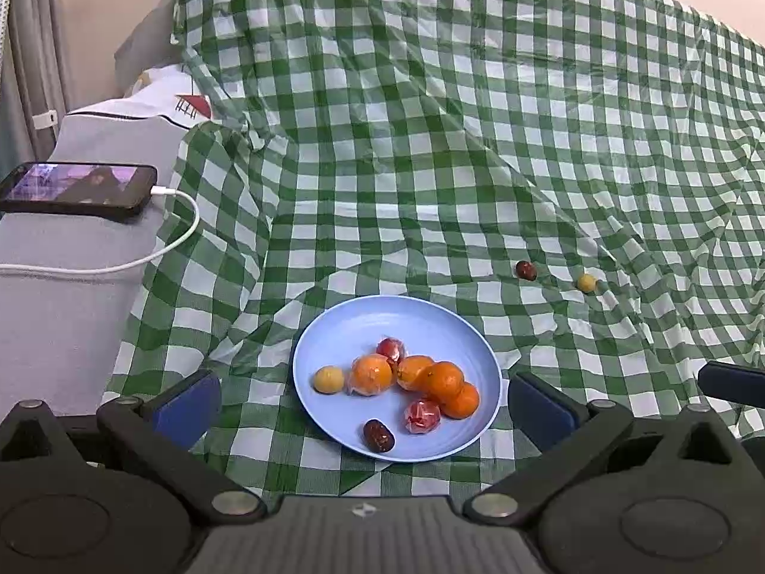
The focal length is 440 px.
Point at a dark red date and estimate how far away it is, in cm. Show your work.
Location: (378, 435)
Opposite edges: (364, 424), (390, 450)
Size in pixels = sqrt((390 - 364)^2 + (450 - 424)^2) = 37 px
Physical size: about 3.1 cm
Depth = focal length * physical size / size in pixels = 440 * 3.1 / 37 = 36.9 cm
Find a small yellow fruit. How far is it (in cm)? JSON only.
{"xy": [329, 380], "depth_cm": 38.7}
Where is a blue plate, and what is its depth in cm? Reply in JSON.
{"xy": [464, 346], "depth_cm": 44.6}
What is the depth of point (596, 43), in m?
0.669
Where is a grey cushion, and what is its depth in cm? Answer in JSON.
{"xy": [37, 310], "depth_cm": 23.8}
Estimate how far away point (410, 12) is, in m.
0.631
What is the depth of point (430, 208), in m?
0.660
